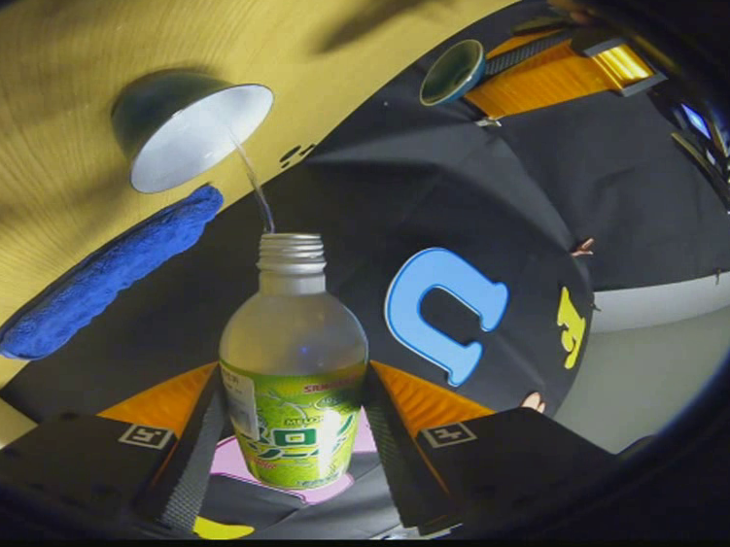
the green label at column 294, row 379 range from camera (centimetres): 10.1
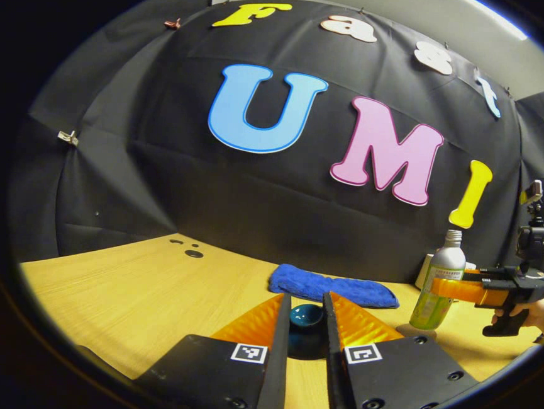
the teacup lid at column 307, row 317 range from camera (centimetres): 11.6
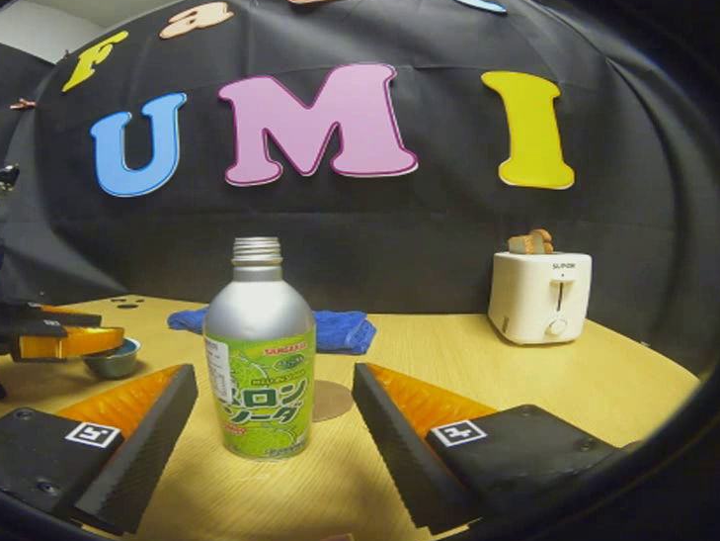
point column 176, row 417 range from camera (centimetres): 9.3
